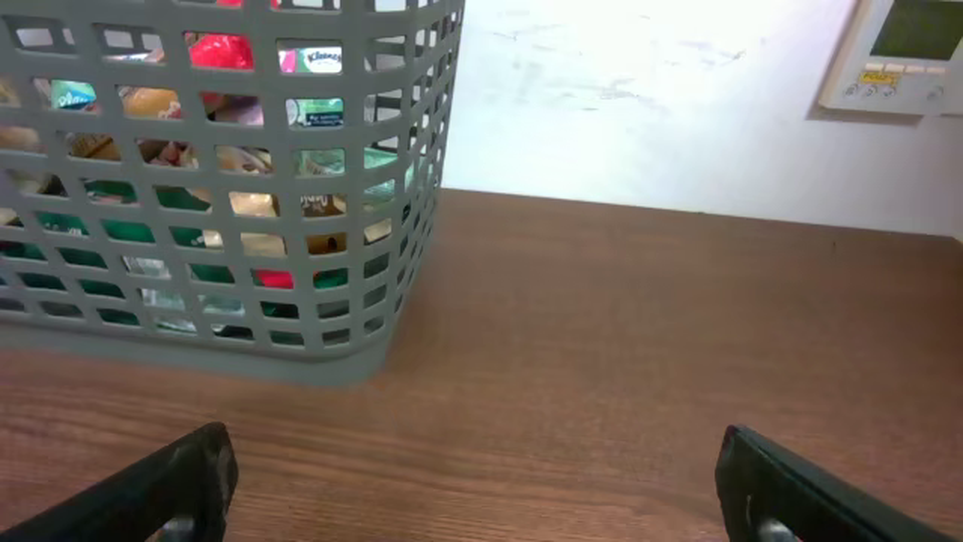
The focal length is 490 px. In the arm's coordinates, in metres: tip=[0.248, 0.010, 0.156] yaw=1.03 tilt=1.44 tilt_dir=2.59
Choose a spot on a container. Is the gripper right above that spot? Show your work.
Container: pixel (197, 339)
Where the gripper would land: below the picture
Offset right in the picture ~ -0.168 m
Offset up in the picture ~ 0.171 m
Picture right, in the arm's axes = (cos(yaw), sin(yaw)) = (cos(1.03), sin(1.03)) = (0.515, 0.857)
Picture up, in the arm's axes = (-sin(yaw), cos(yaw)) = (-0.857, 0.515)
Move = offset right * picture right + offset up * picture up = -0.168 * (0.515, 0.857) + 0.171 * (-0.857, 0.515) = (-0.233, -0.056) m
Goal = tip + move = (0.248, 0.010) + (-0.233, -0.056) = (0.015, -0.046) m
Distance to move = sqrt((-0.233)**2 + (-0.056)**2) = 0.240 m
Lined up (within 0.02 m)? 0.240 >= 0.02, so no
